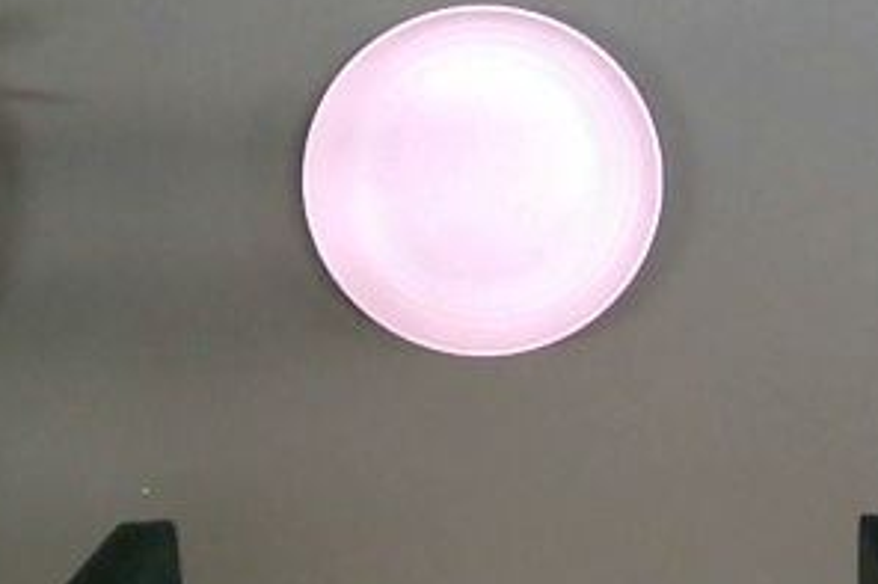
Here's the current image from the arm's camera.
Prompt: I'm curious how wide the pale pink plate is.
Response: 7.7 inches.

